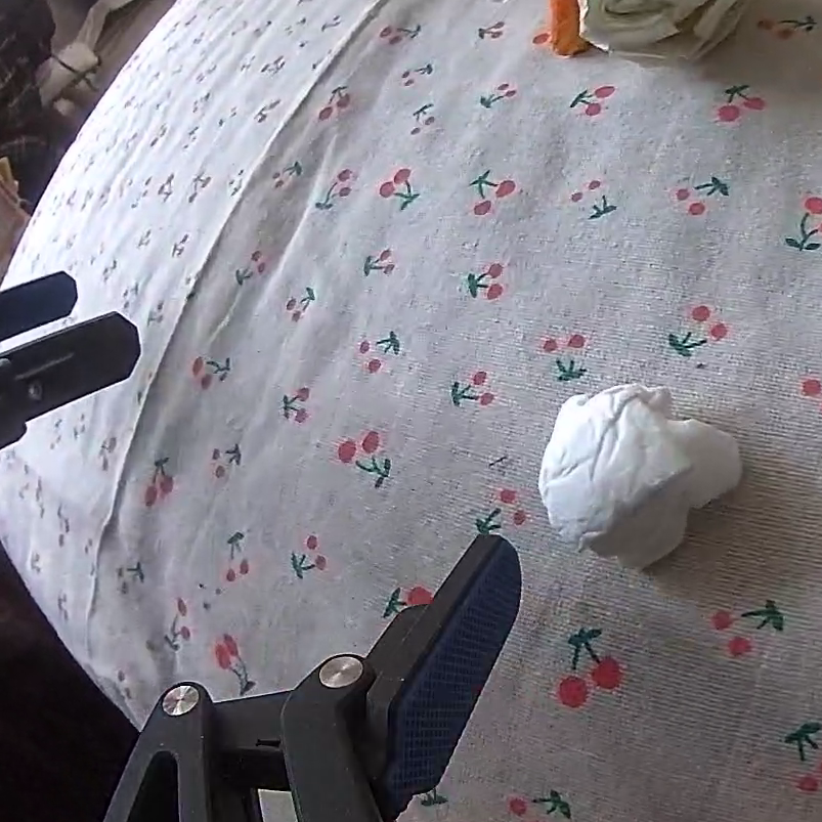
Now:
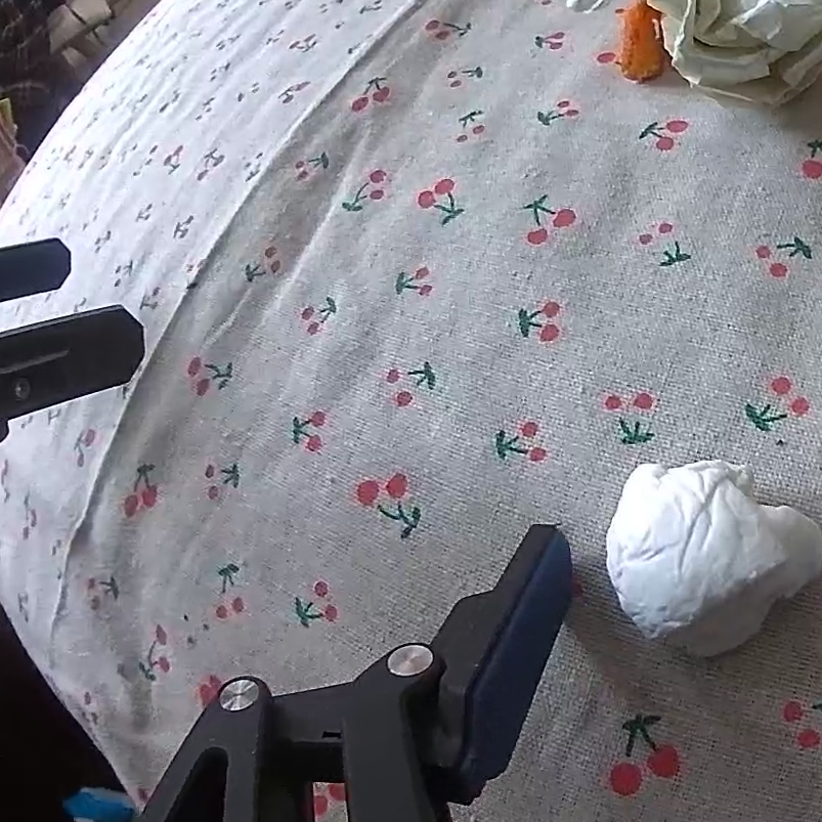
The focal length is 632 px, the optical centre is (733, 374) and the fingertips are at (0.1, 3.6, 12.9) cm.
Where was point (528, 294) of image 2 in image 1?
[476, 259]
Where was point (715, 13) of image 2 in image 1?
out of view
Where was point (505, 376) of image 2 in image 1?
[458, 334]
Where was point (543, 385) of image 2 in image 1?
[490, 338]
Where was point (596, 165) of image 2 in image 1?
[532, 137]
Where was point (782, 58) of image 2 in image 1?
[690, 15]
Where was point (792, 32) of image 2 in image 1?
out of view
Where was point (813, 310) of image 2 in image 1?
[730, 242]
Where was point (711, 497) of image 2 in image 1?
[619, 414]
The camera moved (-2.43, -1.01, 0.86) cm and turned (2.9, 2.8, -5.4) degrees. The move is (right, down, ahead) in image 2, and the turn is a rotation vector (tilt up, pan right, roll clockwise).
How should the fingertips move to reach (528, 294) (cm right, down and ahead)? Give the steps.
Same point in image 1: (476, 259)
Lens distortion: too large to triangulate
Depth ≈ 14.8 cm
Right of the camera ≈ -5.0 cm
Down from the camera ≈ -2.0 cm
From the fingertips = (right, down, depth) - fingertips = (-5.0, -2.0, 14.8) - (0.1, 3.6, 12.9) = (-5.1, -5.6, 1.9) cm
Would the fingertips close on that exact spot? no
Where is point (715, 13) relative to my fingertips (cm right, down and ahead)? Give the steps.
Same point in image 1: out of view, so can't triangulate
Depth ≈ 14.1 cm
Right of the camera ≈ -0.5 cm
Down from the camera ≈ -9.1 cm
From the fingertips = (right, down, depth) - fingertips = (-0.5, -9.1, 14.1) - (0.1, 3.6, 12.9) = (-0.6, -12.7, 1.2) cm
Would the fingertips close on that exact spot? no
